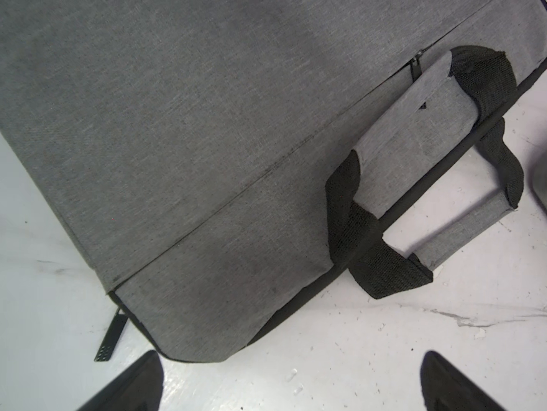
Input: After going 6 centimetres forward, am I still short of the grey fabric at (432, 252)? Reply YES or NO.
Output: YES
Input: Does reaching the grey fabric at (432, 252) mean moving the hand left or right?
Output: right
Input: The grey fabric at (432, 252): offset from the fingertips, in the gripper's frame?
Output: 10.4 centimetres right, then 2.2 centimetres down, then 10.4 centimetres forward
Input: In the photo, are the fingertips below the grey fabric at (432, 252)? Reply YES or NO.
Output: YES
